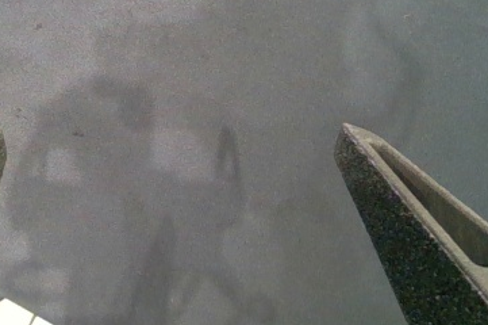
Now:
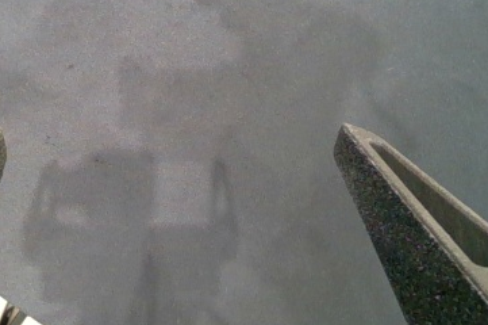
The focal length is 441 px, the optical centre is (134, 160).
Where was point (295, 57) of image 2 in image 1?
[298, 5]
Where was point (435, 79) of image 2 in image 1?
[457, 25]
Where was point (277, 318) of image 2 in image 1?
[277, 292]
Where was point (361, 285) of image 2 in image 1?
[365, 253]
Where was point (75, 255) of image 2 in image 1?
[57, 237]
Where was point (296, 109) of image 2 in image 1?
[299, 66]
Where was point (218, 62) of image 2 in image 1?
[210, 15]
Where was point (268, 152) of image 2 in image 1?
[267, 116]
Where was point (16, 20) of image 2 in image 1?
out of view
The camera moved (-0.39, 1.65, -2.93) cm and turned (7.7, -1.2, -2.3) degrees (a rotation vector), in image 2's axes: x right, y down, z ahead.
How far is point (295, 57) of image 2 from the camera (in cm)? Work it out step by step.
In image 1: (298, 5)
Lens distortion: small
Without the rotation = (298, 5) rotated by (-7.7, 1.2, 2.3) degrees = (307, 75)
Parallax in y = 75 - 57 = 18 px
Pixels from centre = 75 - 160 = -85 px
Depth = (focal length · move down - pixels from centre · move ahead) / parallax = (441 · 1.65 - (-85) · (-2.93)) / 18 = (727.65 - 249.05) / 18 = 478.6 / 18 = 26.6 cm
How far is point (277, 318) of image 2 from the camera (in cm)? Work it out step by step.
In image 1: (277, 292)
Lens distortion: small
Without the rotation = (277, 292) rotated by (-7.7, 1.2, 2.3) degrees = (288, 367)
Parallax in y = 367 - 318 = 49 px
Pixels from centre = 367 - 160 = 207 px
Depth = (focal length · move down - pixels from centre · move ahead) / parallax = (441 · 1.65 - 207 · (-2.93)) / 49 = (727.65 - (-606.51)) / 49 = 1334.16 / 49 = 27.2 cm
